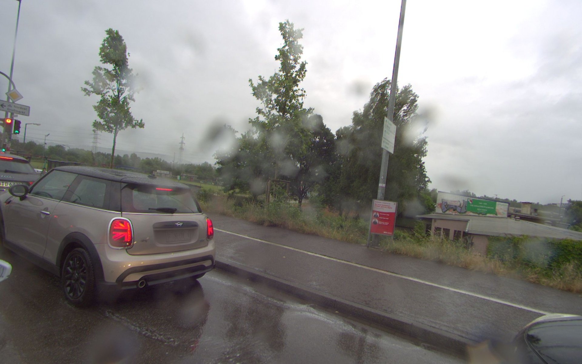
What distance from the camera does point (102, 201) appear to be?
3269mm

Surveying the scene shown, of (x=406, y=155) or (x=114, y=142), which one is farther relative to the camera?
(x=406, y=155)

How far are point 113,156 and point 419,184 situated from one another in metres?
46.2

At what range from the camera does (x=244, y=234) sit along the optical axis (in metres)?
7.80

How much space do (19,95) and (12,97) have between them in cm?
41

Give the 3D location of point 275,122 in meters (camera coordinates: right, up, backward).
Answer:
(-0.55, 2.16, -9.91)

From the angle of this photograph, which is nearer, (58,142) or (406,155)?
(58,142)

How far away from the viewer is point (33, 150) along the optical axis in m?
19.1

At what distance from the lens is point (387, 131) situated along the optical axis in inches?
301

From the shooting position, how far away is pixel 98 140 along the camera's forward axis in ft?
69.1

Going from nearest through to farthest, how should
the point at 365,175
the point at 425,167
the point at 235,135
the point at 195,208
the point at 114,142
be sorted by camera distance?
the point at 195,208 → the point at 114,142 → the point at 365,175 → the point at 235,135 → the point at 425,167

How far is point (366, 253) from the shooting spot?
7362 millimetres

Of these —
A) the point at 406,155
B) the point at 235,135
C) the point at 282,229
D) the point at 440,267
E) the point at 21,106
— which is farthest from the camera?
the point at 235,135

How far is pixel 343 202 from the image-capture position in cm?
3980

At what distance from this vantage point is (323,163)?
129 feet

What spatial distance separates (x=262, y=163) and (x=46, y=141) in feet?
86.0

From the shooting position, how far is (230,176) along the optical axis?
139 ft

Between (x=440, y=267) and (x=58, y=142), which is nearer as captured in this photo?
(x=440, y=267)

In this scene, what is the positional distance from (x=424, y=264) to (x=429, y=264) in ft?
0.39

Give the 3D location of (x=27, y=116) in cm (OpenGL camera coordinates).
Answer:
(-1666, 444, -1880)

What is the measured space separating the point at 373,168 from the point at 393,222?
84.1ft

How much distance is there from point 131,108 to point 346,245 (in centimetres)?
1539

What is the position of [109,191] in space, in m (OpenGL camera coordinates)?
(-2.04, -0.01, -3.34)
